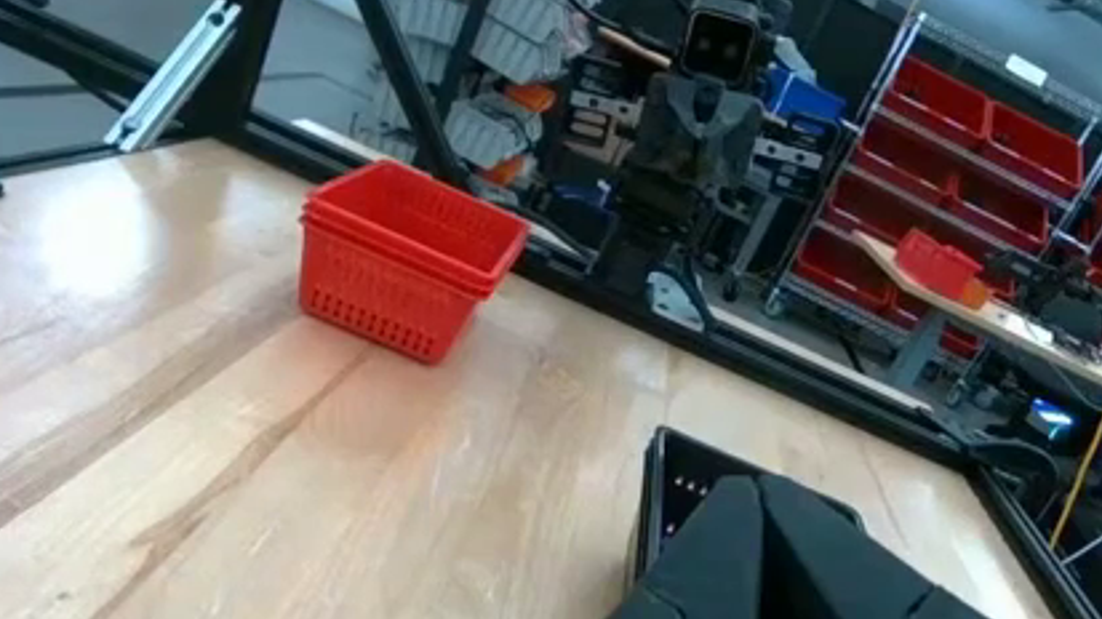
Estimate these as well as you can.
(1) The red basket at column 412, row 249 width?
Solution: 103 millimetres
